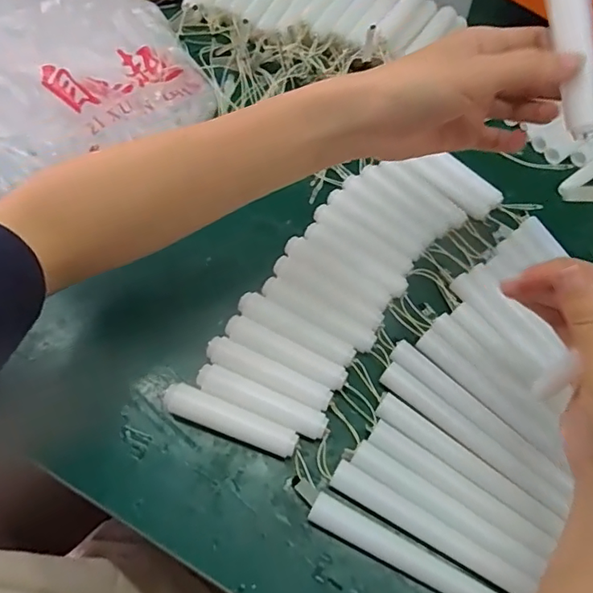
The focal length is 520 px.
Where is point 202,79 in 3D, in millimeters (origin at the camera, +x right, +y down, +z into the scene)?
(-85, -199, 469)

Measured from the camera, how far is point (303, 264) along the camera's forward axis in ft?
1.295

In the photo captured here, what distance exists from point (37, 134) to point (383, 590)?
1.398ft

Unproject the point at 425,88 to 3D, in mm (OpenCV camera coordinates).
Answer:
(68, -110, 262)

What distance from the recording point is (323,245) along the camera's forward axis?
0.403m

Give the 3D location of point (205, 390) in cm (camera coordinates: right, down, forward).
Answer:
(-5.8, 6.1, 34.7)

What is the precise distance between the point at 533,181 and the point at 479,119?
0.569 ft

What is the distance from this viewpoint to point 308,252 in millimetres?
400

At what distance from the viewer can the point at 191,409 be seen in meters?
0.345

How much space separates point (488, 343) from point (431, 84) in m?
0.190

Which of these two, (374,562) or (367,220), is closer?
(374,562)

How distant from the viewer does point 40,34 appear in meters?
0.441

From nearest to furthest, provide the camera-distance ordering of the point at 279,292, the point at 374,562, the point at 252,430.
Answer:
the point at 374,562 → the point at 252,430 → the point at 279,292

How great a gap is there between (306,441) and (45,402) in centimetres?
18.8

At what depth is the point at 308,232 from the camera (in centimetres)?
40.9

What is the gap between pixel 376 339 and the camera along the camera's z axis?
1.195 ft

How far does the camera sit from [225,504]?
33.0 cm

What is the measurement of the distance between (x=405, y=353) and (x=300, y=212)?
0.155 m

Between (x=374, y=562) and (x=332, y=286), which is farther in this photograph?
(x=332, y=286)

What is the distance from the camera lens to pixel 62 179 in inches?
12.03

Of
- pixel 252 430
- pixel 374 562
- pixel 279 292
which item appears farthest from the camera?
pixel 279 292

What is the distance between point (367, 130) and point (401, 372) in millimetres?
162

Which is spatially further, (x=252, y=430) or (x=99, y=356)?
(x=99, y=356)
